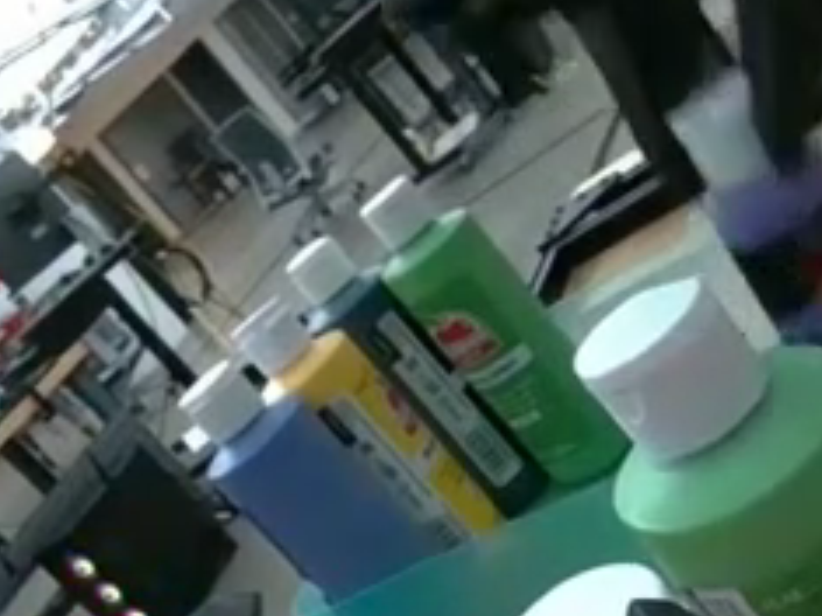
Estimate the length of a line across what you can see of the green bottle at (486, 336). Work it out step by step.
True size ≈ 4.6 cm
Endpoints: (455, 363), (533, 298)
Size in pixels = √((533 − 455)² + (363 − 298)²) = 102 px
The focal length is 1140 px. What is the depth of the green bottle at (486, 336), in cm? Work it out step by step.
Distance = focal length × true size / size in pixels = 1140 × 4.6 / 102 = 51.4 cm
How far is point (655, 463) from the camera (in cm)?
20.2
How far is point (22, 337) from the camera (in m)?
3.31
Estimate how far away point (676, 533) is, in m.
0.19
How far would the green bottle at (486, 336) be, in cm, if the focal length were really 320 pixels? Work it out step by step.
Distance = focal length × true size / size in pixels = 320 × 4.6 / 102 = 14.4 cm
